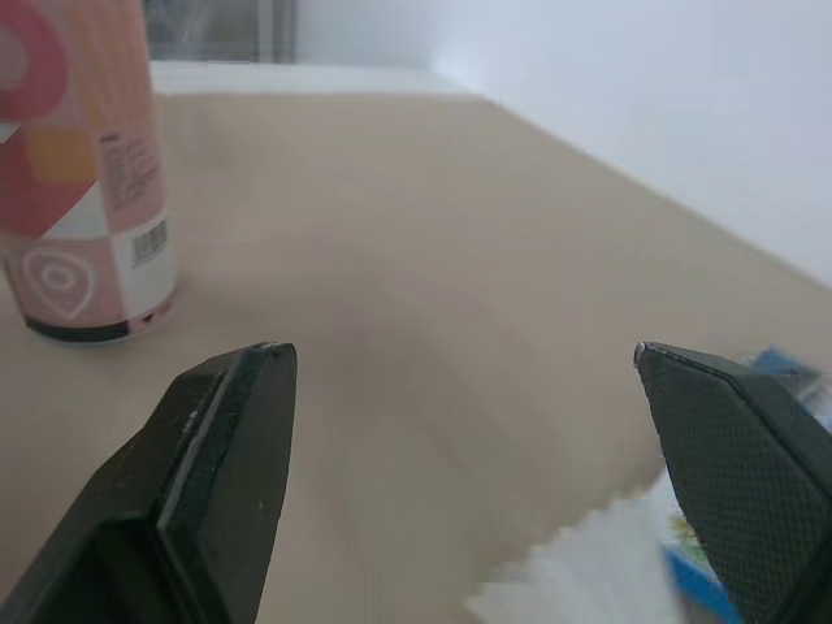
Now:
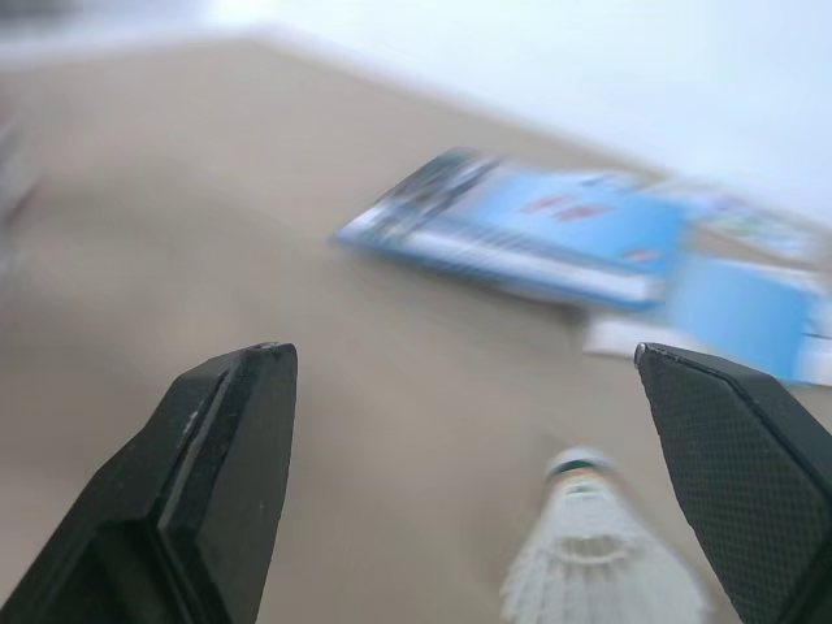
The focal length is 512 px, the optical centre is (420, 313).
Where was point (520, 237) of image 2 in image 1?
out of view
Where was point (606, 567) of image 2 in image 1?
out of view
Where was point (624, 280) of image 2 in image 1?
out of view
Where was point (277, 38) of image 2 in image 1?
[514, 110]
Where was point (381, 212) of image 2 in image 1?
hidden
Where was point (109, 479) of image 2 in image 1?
on the gripper
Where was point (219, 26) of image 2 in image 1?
[449, 85]
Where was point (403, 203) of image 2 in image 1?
hidden
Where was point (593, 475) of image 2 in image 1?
out of view
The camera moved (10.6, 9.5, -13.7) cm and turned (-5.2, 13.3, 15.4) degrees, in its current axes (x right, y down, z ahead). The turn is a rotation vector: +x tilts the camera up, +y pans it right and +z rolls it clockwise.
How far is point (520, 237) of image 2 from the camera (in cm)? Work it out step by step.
Same point in image 1: out of view, so can't triangulate
Depth by eye ≈ 31.8 cm
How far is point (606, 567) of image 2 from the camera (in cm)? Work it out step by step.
Same point in image 1: out of view, so can't triangulate
Depth by eye ≈ 18.9 cm
